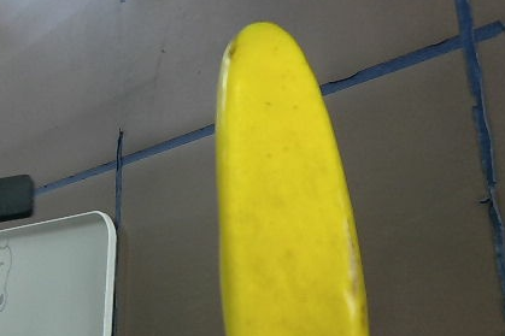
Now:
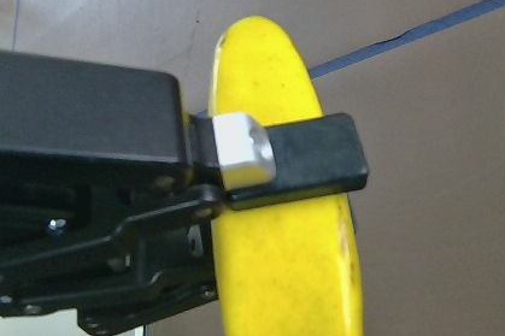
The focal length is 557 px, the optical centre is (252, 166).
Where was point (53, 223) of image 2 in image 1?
moved
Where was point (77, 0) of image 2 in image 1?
[47, 23]
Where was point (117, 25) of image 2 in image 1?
[86, 51]
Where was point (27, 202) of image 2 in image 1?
moved
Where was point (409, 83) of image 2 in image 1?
[360, 123]
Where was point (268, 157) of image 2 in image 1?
moved
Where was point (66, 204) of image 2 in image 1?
moved
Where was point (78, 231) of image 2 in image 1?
moved
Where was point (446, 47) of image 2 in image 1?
[394, 90]
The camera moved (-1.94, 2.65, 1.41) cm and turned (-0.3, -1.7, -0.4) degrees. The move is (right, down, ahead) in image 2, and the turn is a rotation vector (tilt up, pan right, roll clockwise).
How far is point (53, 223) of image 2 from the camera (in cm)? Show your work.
In image 1: it moved, so can't triangulate
Depth ≈ 14.7 cm
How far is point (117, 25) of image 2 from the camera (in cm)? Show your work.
In image 1: (86, 51)
Lens distortion: small
With the camera's turn undone = (86, 51) rotated by (0.3, 1.7, 0.4) degrees = (104, 48)
Parallax in y = 48 - 25 = 23 px
Pixels from centre = 48 - 166 = -118 px
Depth = (focal length · move down - pixels from centre · move ahead) / parallax = (557 · 2.65 - (-118) · 1.41) / 23 = (1476.05 - (-166.38)) / 23 = 1642.43 / 23 = 71.4 cm
